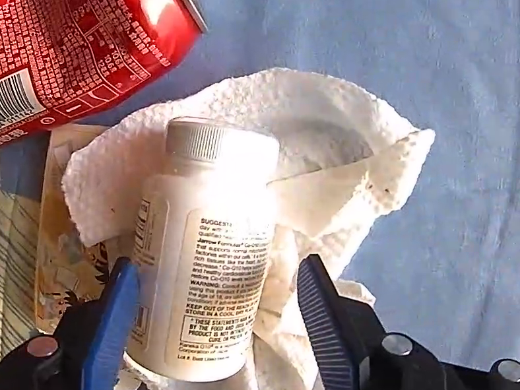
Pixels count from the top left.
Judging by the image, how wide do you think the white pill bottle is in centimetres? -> 4.4 cm
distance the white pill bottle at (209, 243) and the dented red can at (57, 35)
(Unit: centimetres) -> 8.9 cm
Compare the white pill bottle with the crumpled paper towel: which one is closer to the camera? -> the white pill bottle
